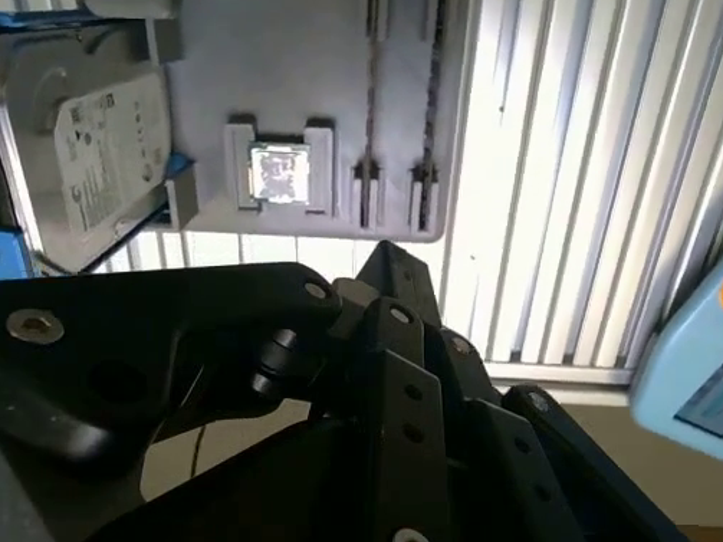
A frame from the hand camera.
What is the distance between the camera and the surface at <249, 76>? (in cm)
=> I'd estimate 33.4 centimetres.
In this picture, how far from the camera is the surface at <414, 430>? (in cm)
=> It's roughly 8.3 centimetres from the lens.
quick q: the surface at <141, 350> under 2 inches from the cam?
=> No.
